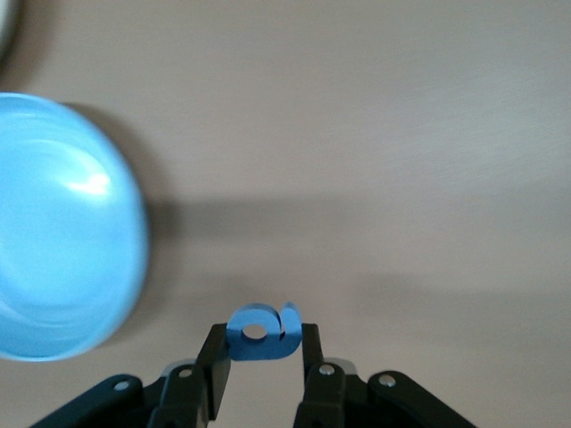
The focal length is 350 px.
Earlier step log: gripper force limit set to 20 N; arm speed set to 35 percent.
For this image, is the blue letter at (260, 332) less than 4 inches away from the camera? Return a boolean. false
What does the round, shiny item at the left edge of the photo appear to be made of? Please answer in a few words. It appears to be plastic.
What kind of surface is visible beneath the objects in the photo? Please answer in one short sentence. The surface is a plain, smooth, greyish-beige one.
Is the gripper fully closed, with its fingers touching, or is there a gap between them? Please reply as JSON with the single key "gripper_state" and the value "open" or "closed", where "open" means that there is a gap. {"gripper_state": "open"}
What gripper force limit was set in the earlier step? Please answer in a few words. 20 N
